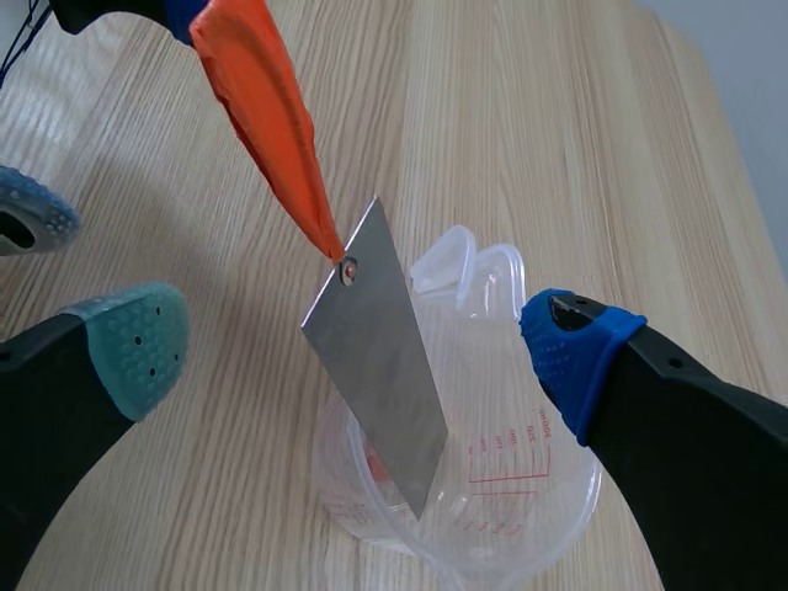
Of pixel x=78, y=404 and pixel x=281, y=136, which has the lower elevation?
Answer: pixel x=78, y=404
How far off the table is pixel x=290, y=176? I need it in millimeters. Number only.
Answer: 147
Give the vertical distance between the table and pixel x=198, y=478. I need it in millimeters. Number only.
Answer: 0
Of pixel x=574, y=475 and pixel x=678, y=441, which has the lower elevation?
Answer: pixel x=574, y=475
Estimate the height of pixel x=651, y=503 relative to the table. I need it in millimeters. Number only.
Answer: 156
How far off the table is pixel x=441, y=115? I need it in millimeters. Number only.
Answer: 0
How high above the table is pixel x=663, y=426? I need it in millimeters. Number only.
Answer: 165
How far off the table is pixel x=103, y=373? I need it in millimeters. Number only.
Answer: 120
